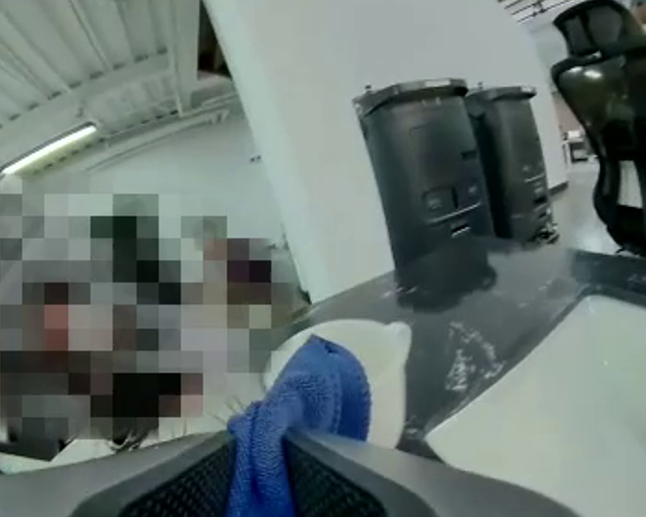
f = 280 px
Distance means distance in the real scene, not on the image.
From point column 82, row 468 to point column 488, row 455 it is twenty-three centimetres.
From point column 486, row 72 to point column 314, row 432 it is two hundred ninety-eight centimetres.
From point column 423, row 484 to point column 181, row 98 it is three hundred eighty-six centimetres.
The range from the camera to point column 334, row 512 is seven centimetres.
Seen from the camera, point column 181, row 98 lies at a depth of two hundred eighty-nine centimetres.
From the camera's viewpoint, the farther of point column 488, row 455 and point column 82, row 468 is point column 488, row 455.
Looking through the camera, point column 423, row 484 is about six centimetres away.
